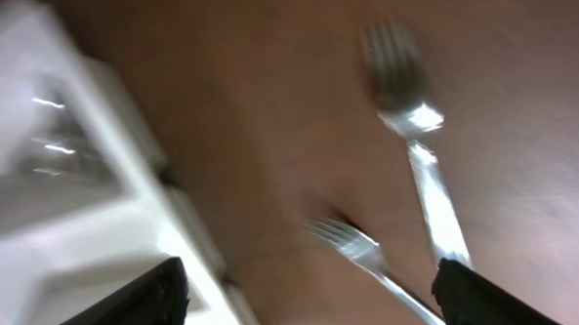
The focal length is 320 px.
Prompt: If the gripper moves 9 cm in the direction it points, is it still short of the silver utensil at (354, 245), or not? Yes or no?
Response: yes

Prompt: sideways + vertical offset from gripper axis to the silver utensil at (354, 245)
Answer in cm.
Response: right 3 cm / down 9 cm

